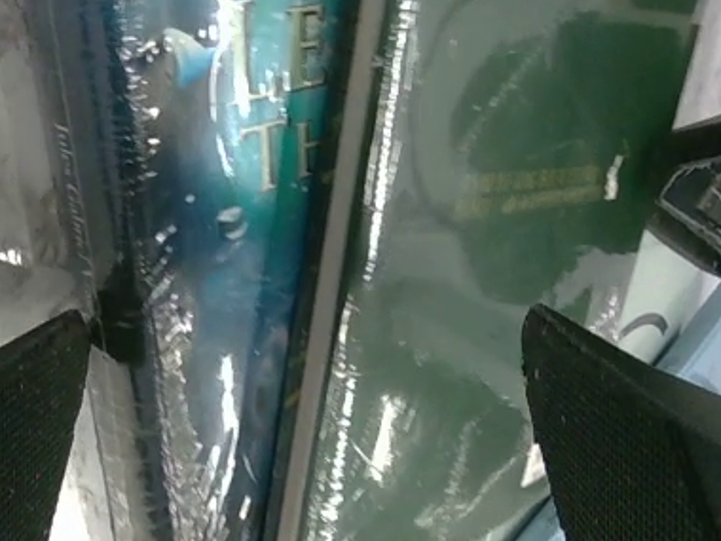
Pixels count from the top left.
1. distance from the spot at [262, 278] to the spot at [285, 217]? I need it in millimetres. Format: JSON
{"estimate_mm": 13}
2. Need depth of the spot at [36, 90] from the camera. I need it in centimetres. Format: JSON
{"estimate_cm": 13.3}
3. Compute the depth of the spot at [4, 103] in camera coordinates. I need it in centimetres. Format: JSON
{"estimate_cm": 13.0}
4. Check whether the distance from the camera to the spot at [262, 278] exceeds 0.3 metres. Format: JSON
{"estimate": false}
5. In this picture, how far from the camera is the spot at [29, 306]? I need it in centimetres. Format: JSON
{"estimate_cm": 14.7}
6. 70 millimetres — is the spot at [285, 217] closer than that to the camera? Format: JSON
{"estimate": false}
